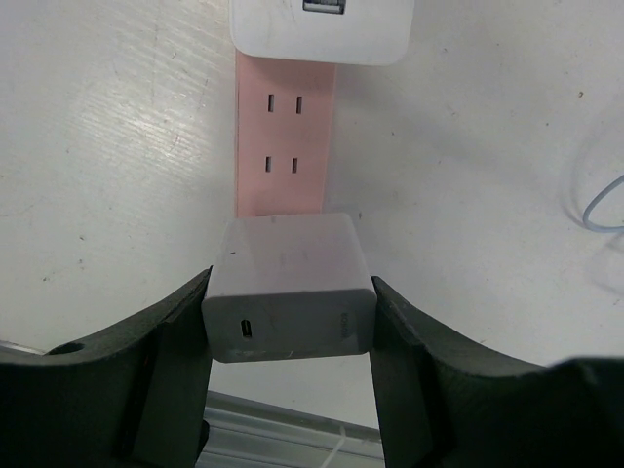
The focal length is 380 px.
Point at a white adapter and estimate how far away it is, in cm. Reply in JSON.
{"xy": [291, 294], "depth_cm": 11.3}
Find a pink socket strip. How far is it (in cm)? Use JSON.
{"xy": [285, 97], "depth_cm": 16.9}
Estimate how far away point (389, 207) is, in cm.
23.0
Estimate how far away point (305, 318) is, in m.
0.12
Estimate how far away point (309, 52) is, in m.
0.11
